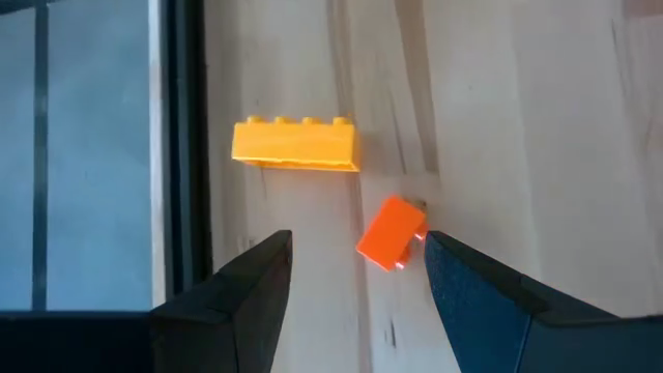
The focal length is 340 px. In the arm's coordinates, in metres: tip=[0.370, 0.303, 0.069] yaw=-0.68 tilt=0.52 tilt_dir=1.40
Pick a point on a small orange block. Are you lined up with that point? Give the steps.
Small orange block: pixel (399, 226)
Spot straight below the gripper: (384, 241)
Error right in the image: about 0.007 m
Error up in the image: about 0.007 m
Image right, in the arm's axes = (cos(yaw), sin(yaw)) = (cos(-0.68), sin(-0.68)) = (0.778, -0.629)
Image up, in the arm's axes = (-sin(yaw), cos(yaw)) = (0.629, 0.778)
Move = error right * image right + error up * image up = 0.007 * (0.778, -0.629) + 0.007 * (0.629, 0.778) = (0.010, 0.001) m
Goal = tip + move = (0.370, 0.303) + (0.010, 0.001) = (0.380, 0.304) m
Distance to move = sqrt(0.010^2 + 0.001^2) = 0.010 m
Lined up (within 0.02 m)? 0.010 < 0.02, so yes
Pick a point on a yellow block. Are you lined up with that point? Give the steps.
Yellow block: pixel (284, 144)
Spot straight below the gripper: (384, 241)
Error right in the image: about -0.049 m
Error up in the image: about 0.048 m
Image right, in the arm's axes = (cos(yaw), sin(yaw)) = (cos(-0.68), sin(-0.68)) = (0.778, -0.629)
Image up, in the arm's axes = (-sin(yaw), cos(yaw)) = (0.629, 0.778)
Move = error right * image right + error up * image up = -0.049 * (0.778, -0.629) + 0.048 * (0.629, 0.778) = (-0.008, 0.068) m
Goal = tip + move = (0.370, 0.303) + (-0.008, 0.068) = (0.362, 0.371) m
Distance to move = sqrt((-0.008)^2 + 0.068^2) = 0.068 m
Lined up (within 0.02 m)? 0.068 >= 0.02, so no
